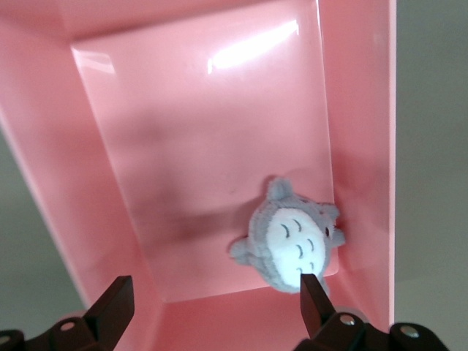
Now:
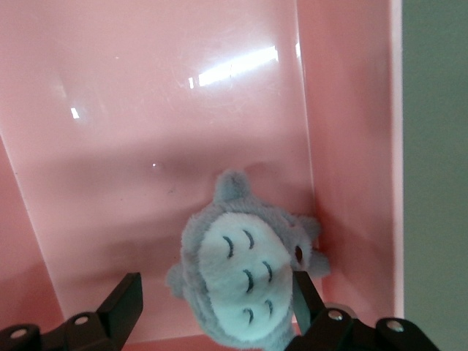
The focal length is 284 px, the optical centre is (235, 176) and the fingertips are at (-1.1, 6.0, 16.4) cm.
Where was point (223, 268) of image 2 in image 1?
[284, 244]
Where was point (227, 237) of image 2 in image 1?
[284, 225]
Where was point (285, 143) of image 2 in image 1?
[314, 155]
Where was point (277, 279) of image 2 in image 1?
[316, 249]
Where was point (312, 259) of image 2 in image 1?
[334, 234]
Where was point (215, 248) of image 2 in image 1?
[278, 232]
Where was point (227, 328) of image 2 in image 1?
[286, 280]
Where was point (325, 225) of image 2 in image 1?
[341, 210]
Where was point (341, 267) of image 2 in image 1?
[352, 238]
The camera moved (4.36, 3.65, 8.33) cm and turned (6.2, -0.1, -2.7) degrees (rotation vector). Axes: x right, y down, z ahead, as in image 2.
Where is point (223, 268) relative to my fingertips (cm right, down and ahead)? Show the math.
Match in image 1: (284, 244)
Lens distortion: small
Without the rotation = (284, 244) rotated by (-6.2, 0.1, 2.7) degrees = (282, 280)
Parallax in x = 282 - 223 = 59 px
Pixels from centre = 282 - 235 = 47 px
Depth = (focal length × move right - pixels from centre × move ahead) / parallax = (284 × 4.36 - 47 × 8.33) / 59 = (1238.24 - 391.51) / 59 = 846.73 / 59 = 14.4 cm
Right of the camera = (x - centre x) × depth / focal length = (223 - 235) × 14.4 / 284 = -0.6 cm
Down from the camera = (y - centre y) × depth / focal length = (268 - 176) × 14.4 / 284 = 4.7 cm
Offset = (right, down, depth) - fingertips = (-0.6, 4.7, 14.4) - (-1.1, 6.0, 16.4) = (0.5, -1.3, -2.0) cm
Between the fingers? maybe
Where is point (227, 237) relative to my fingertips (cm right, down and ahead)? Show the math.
Match in image 1: (284, 225)
Lens distortion: small
Without the rotation = (284, 225) rotated by (-6.2, 0.1, 2.7) degrees = (283, 260)
Parallax in x = 283 - 227 = 56 px
Pixels from centre = 283 - 235 = 48 px
Depth = (focal length × move right - pixels from centre × move ahead) / parallax = (284 × 4.36 - 48 × 8.33) / 56 = (1238.24 - 399.84) / 56 = 838.4 / 56 = 15.0 cm
Right of the camera = (x - centre x) × depth / focal length = (227 - 235) × 15.0 / 284 = -0.4 cm
Down from the camera = (y - centre y) × depth / focal length = (237 - 176) × 15.0 / 284 = 3.2 cm
Offset = (right, down, depth) - fingertips = (-0.4, 3.2, 15.0) - (-1.1, 6.0, 16.4) = (0.7, -2.8, -1.4) cm
Between the fingers? no
